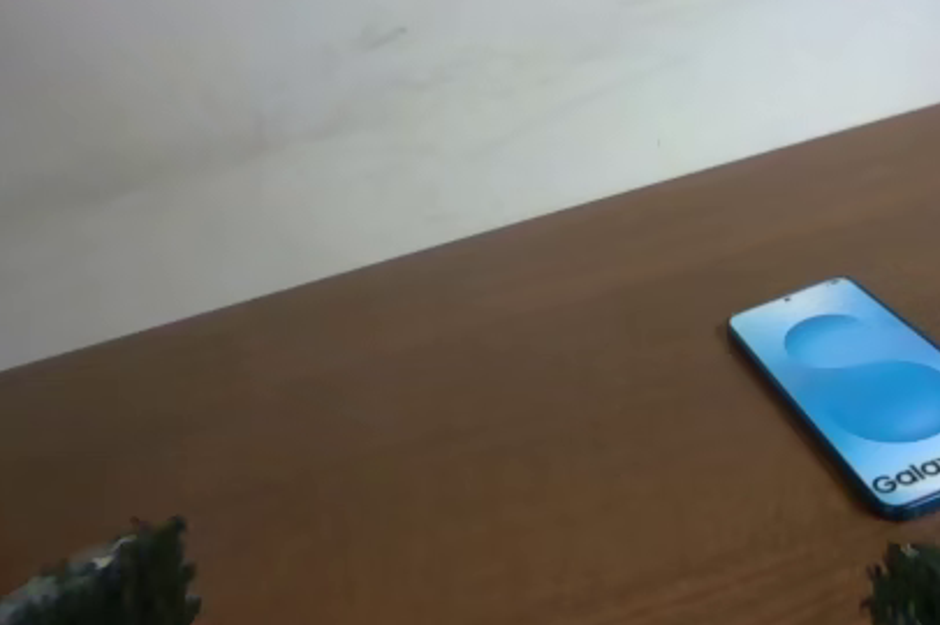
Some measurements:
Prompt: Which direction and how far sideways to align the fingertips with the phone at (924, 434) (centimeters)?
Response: Right by 15.7 cm

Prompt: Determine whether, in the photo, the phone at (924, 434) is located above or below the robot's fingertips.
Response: Above

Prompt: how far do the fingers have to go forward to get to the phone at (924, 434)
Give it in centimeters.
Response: 18.6 cm

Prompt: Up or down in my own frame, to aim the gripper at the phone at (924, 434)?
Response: Down

